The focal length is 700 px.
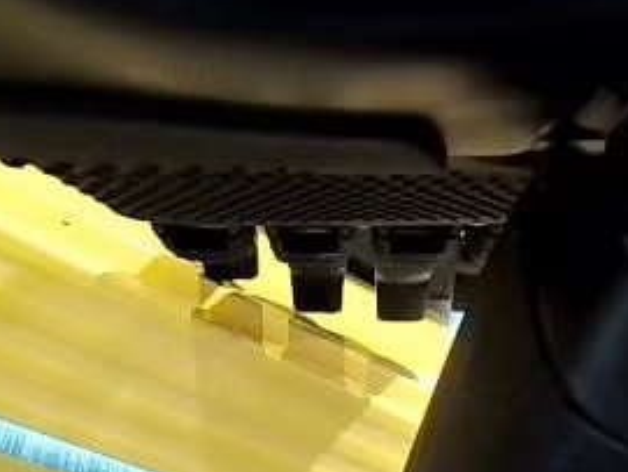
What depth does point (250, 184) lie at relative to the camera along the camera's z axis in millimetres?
82

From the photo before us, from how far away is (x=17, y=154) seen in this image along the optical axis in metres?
0.074

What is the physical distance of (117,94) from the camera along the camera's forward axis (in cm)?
6.6

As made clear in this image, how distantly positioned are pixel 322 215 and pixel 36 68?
0.035m

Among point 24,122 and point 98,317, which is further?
point 98,317

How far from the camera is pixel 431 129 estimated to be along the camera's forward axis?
6.5 centimetres

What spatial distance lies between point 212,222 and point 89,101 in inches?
1.26

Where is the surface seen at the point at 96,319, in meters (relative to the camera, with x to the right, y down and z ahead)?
(-0.038, 0.015, 0.126)

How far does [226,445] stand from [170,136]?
61mm

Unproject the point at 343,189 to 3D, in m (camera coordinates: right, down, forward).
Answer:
(0.003, -0.005, 0.080)

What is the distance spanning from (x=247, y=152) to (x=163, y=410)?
0.053 metres

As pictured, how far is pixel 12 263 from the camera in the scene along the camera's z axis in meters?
0.127

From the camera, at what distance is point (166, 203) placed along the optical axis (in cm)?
9.0

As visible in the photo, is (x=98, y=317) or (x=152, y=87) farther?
(x=98, y=317)

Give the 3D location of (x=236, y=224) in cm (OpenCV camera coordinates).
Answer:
(-1.1, -0.1, 10.1)

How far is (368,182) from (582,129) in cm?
2.3

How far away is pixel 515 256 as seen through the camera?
0.227ft

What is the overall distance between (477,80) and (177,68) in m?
0.025

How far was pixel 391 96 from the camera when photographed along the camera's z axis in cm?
6.3

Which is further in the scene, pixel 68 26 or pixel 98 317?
pixel 98 317

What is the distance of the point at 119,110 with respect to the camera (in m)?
0.068
